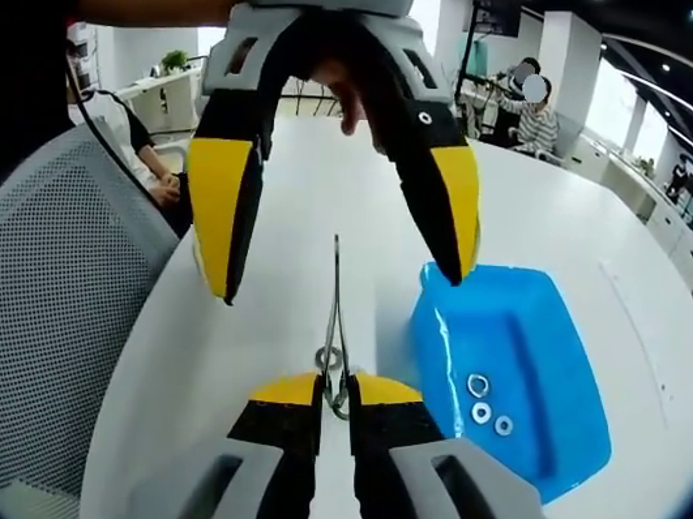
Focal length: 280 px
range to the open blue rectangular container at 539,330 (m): 0.18
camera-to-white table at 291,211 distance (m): 0.30
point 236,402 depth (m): 0.15
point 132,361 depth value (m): 0.15
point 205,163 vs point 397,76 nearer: point 205,163
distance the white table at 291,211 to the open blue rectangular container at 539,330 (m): 0.28
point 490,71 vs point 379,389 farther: point 490,71
